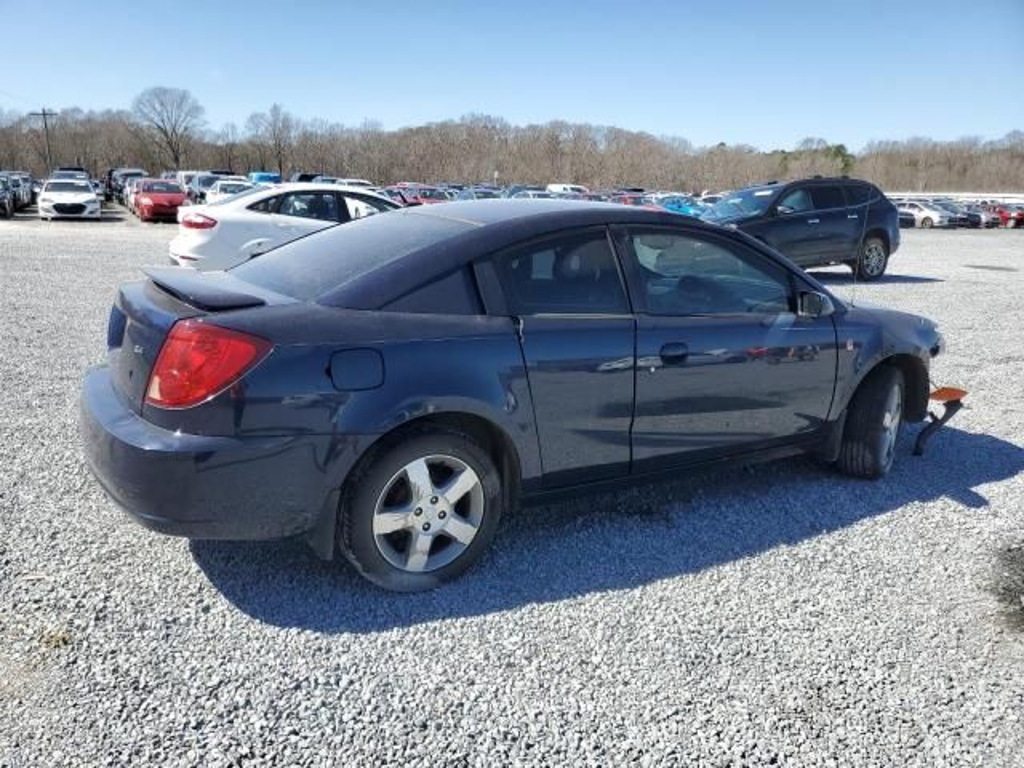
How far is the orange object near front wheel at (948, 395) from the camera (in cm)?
500.8
